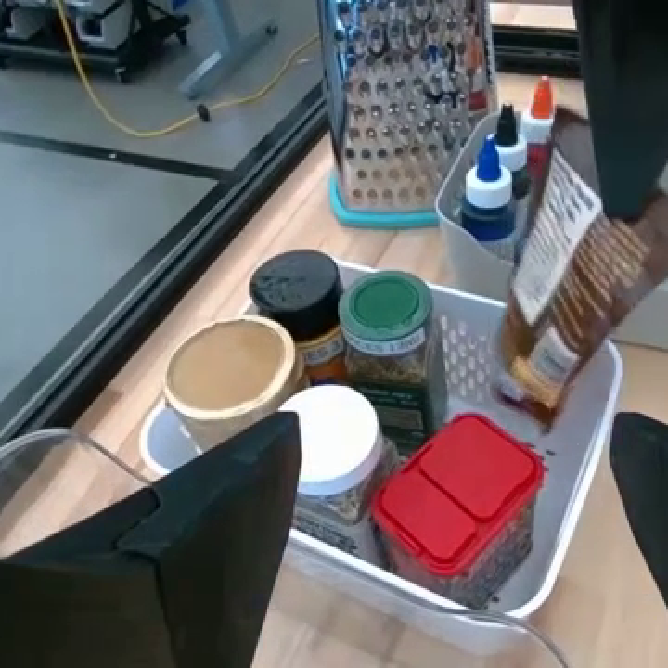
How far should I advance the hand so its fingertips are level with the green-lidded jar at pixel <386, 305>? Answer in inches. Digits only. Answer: 6.8
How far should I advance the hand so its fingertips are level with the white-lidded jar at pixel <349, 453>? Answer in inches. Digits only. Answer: 4.2
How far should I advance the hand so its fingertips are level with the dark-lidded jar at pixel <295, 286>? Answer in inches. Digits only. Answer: 7.3
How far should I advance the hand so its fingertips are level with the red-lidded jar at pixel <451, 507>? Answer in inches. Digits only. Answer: 4.1
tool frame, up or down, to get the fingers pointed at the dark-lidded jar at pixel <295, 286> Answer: down
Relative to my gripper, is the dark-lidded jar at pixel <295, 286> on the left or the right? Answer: left
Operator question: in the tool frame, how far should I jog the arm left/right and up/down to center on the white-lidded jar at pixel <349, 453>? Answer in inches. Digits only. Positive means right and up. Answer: -1.3, -2.5
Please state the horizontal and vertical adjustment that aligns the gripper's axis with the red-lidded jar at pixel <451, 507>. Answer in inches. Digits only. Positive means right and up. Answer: 0.3, -3.5
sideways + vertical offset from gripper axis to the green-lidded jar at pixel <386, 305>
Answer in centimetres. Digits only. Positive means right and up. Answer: -2.0, -2.5
